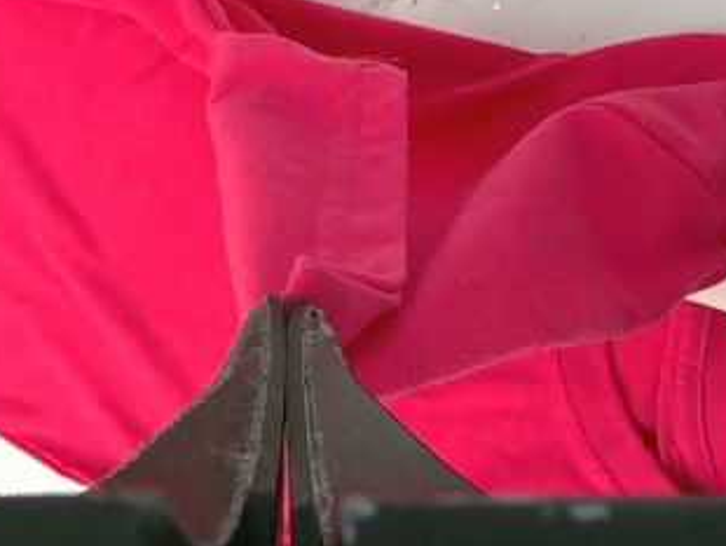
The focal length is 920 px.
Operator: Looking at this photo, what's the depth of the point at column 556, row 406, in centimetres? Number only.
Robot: 37
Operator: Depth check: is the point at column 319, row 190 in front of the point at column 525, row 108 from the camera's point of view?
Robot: Yes.
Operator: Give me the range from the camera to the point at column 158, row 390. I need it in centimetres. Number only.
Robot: 44
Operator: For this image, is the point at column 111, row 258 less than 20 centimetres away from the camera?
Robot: No.
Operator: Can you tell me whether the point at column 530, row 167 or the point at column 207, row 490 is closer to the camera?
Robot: point at column 207, row 490
